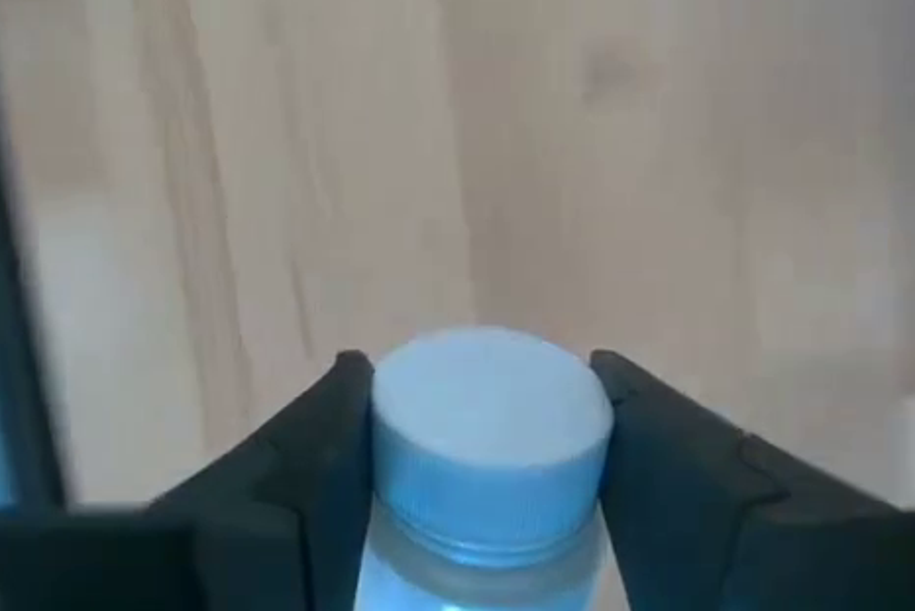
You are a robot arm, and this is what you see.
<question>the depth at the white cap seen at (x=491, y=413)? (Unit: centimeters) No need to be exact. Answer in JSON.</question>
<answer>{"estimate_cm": 8}</answer>
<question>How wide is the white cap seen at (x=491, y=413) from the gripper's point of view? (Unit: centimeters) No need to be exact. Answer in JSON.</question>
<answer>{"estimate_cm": 3}</answer>
